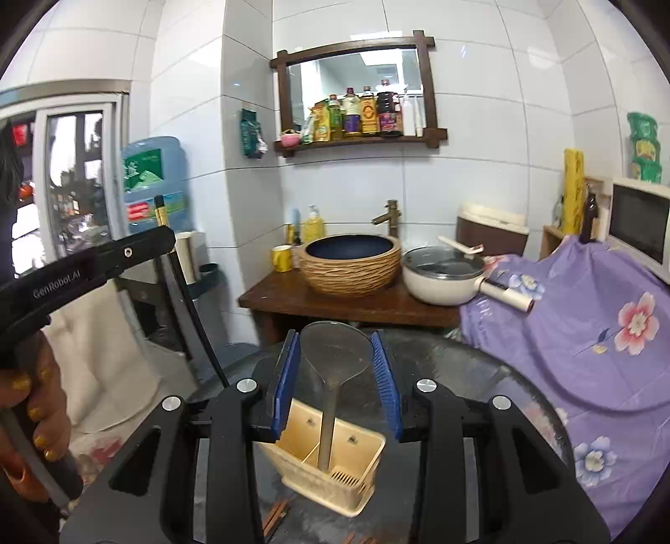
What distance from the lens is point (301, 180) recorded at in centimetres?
119.0

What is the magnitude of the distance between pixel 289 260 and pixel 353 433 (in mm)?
978

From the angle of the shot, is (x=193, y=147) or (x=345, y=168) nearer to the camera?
(x=193, y=147)

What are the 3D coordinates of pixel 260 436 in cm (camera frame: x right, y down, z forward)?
(-2.2, 4.9, 6.2)

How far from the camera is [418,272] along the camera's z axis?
0.754 metres

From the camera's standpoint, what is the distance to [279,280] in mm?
1094

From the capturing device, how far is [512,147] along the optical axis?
839 mm

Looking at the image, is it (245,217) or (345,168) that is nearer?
(245,217)

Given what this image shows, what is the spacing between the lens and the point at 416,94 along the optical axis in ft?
2.927

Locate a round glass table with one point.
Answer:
[494, 389]

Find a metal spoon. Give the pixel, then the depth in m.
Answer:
(335,356), 0.149 m

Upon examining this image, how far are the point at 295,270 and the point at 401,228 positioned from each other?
0.519 meters

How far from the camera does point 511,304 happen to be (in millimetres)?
599

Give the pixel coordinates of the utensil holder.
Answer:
(327, 469)

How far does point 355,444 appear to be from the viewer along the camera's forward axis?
10.12 inches

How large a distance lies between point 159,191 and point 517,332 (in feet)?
4.128

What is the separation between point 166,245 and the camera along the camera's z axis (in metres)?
0.140

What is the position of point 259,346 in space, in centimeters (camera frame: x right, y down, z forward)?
(-33.5, 34.0, 109.3)

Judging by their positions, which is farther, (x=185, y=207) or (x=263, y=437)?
(x=185, y=207)

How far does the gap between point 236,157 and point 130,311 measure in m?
0.831
